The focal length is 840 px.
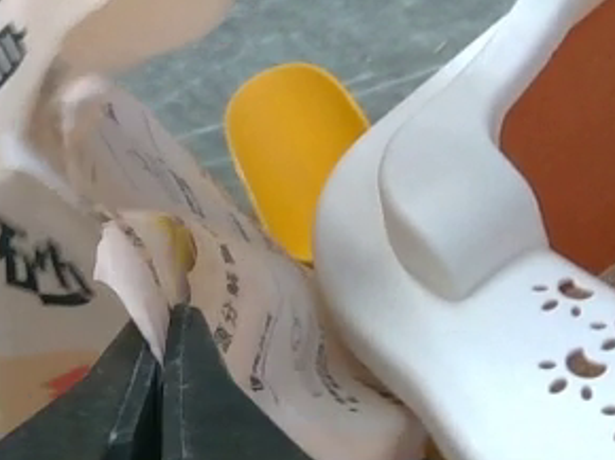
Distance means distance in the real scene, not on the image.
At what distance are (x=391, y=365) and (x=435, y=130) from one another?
0.062 metres

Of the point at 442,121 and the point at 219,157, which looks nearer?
the point at 442,121

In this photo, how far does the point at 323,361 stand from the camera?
211 mm

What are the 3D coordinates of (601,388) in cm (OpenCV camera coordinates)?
(6.0, 3.3, 18.1)

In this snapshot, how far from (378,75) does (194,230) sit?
31.1 cm

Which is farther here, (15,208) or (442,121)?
(442,121)

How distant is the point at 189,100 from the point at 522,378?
34.4cm

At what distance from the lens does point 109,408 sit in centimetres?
9.4

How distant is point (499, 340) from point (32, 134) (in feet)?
0.367

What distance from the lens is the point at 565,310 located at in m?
0.197

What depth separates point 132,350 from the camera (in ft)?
0.383

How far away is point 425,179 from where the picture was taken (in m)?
0.212

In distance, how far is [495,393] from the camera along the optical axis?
18.6 cm

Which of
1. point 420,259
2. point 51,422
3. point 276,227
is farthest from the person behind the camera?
point 276,227

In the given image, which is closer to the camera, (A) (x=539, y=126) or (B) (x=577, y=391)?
(B) (x=577, y=391)

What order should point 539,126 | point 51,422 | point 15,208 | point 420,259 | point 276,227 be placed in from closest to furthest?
point 51,422, point 15,208, point 420,259, point 539,126, point 276,227

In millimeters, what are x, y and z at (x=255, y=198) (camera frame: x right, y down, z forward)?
(-23, -14, 357)

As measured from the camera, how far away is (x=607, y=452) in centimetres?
17.1

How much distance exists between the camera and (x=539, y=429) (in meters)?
0.177

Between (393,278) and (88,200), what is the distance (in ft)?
0.275

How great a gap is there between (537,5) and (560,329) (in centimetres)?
8.7

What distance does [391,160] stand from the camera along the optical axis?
0.219 meters

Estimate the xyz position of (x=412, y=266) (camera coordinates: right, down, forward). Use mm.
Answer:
(25, 9, 209)
